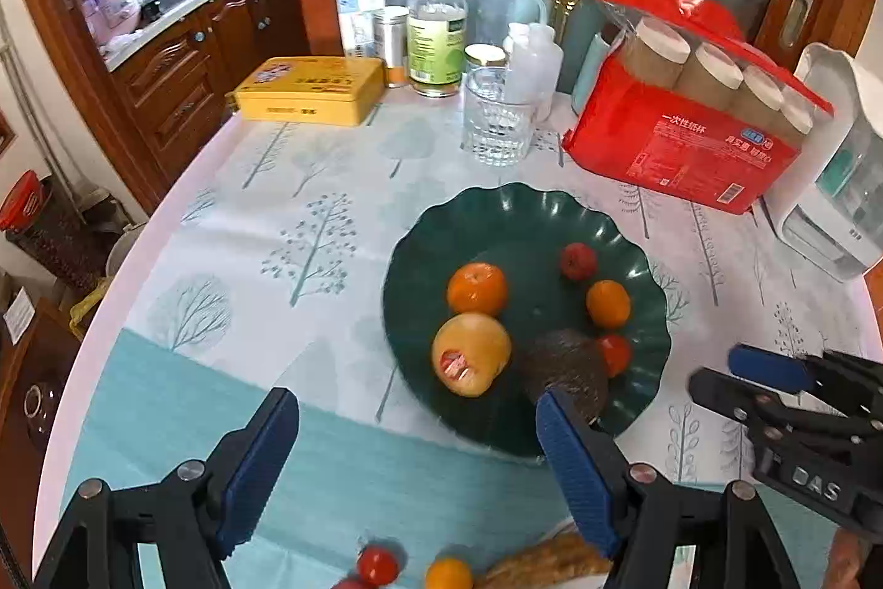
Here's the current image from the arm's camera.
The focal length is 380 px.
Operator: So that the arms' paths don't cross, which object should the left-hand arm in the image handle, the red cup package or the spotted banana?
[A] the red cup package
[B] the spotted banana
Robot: [B]
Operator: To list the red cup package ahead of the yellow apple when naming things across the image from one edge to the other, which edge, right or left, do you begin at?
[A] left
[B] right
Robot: [B]
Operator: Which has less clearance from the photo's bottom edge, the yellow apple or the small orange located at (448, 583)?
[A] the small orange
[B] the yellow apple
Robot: [A]
